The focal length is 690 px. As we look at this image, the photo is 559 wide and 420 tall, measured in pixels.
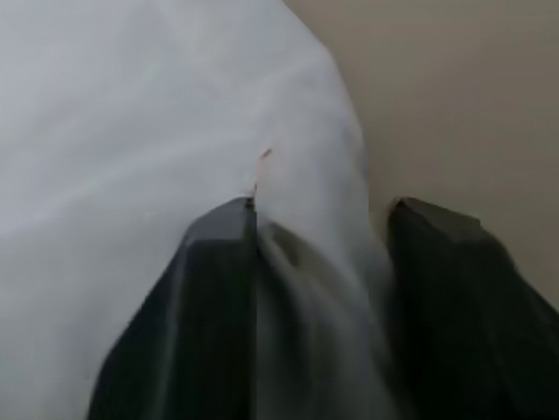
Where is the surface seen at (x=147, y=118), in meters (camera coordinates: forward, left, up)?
(0.111, 0.022, 0.015)

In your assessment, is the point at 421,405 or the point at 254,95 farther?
the point at 254,95

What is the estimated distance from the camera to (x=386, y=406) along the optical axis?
0.086 m

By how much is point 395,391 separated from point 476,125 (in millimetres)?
41

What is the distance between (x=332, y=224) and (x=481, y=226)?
20 millimetres

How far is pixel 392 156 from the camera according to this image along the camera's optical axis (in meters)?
0.100

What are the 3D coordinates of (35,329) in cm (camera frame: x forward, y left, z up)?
(9.2, 3.3, -1.6)

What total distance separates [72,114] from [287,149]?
0.112ft

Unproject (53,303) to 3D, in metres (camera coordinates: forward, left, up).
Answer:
(0.096, 0.032, -0.013)

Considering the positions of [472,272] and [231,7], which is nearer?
[472,272]

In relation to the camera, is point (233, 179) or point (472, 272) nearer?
point (472, 272)

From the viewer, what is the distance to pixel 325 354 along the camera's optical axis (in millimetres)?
89

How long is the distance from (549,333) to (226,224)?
40 millimetres

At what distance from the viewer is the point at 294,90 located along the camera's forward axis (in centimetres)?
10.9

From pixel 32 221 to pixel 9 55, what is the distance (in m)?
0.028

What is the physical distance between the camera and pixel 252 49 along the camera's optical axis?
11.1cm

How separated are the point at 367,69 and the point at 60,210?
52 millimetres

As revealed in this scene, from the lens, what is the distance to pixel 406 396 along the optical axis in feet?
0.287

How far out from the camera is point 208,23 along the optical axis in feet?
0.363

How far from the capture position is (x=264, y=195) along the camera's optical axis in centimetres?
10.2

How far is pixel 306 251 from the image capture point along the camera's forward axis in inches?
3.79
